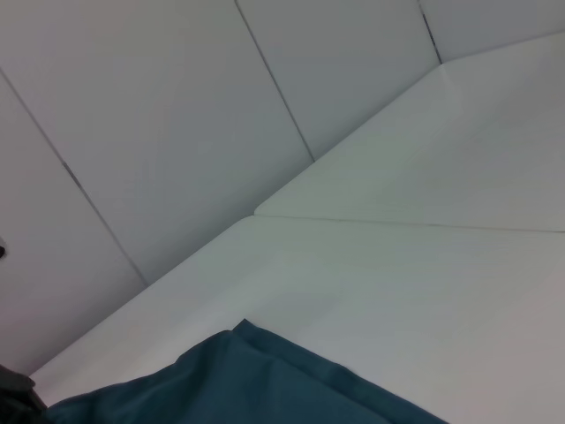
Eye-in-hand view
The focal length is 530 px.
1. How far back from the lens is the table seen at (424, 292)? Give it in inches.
~19.4 in
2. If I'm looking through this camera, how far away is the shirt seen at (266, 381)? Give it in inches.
~18.9 in
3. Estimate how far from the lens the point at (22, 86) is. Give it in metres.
~0.793 m
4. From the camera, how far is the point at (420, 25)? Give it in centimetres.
~114.9 cm
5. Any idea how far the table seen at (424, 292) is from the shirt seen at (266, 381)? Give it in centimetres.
~16.4 cm
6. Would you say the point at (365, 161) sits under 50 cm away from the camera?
no
